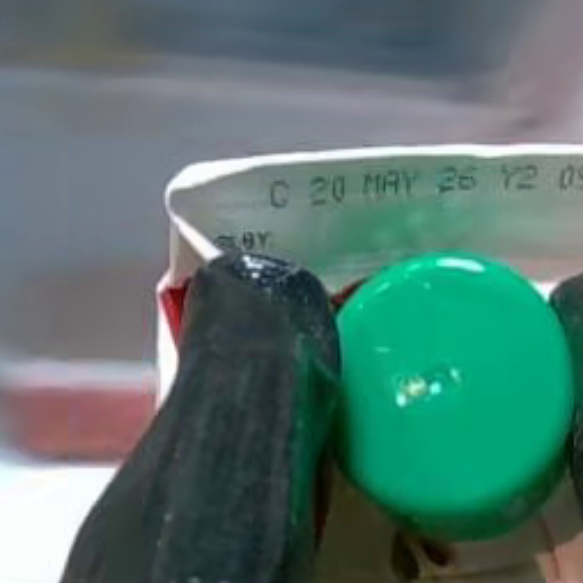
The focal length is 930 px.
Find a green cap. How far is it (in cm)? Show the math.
Position in the image: (457, 363)
Edges: (455, 255), (455, 538)
Apparent span = 538 - 255 = 283 px
Physical span ≈ 2.7 cm
Distance = focal length * physical span / apparent span = 930 * 2.7 / 283 = 8.9 cm
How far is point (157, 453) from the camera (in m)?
0.067
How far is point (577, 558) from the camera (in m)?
0.095
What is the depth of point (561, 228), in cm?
11.1
